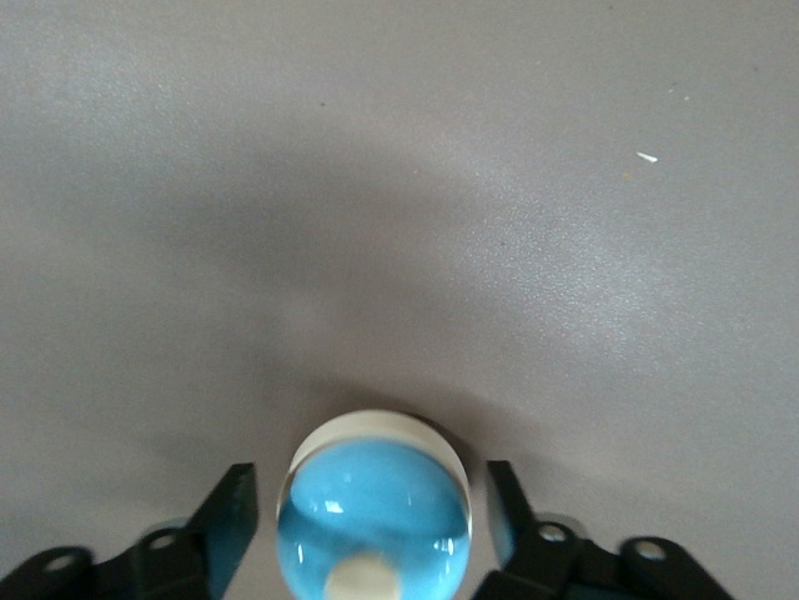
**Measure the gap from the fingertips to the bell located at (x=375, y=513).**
1.3 in

